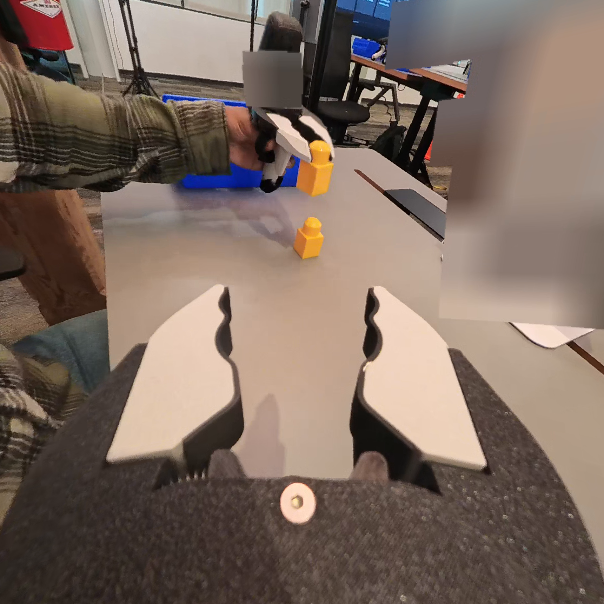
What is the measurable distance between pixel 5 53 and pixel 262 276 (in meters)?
0.65

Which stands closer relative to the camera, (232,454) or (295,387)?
(232,454)

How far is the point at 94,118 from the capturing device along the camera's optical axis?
346 millimetres

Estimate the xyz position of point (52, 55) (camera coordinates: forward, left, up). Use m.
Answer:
(1.771, 1.538, 1.518)

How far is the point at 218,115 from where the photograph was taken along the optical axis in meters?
0.39

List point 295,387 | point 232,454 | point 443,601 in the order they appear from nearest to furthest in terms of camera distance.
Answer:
point 443,601 < point 232,454 < point 295,387

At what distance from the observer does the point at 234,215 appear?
0.51m

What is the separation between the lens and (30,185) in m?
0.35

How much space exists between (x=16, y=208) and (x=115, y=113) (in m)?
0.51

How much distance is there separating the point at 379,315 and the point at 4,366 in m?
0.32

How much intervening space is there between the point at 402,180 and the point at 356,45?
2605 mm

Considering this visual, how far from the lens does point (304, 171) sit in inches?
14.44

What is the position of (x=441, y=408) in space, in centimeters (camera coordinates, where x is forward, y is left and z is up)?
(7.0, -3.5, -2.7)

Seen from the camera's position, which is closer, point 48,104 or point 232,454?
point 232,454

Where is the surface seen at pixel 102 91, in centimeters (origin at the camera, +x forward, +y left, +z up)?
(322.1, 224.3, 236.0)

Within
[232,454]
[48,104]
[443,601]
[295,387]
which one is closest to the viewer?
[443,601]

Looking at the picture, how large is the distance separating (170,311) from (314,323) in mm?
176

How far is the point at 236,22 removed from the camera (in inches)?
157.19

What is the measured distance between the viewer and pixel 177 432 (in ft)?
0.21

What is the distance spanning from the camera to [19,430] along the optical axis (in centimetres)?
21.7

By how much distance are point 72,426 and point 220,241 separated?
41.1 centimetres

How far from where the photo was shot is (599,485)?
27.9cm

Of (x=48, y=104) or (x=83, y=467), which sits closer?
(x=83, y=467)
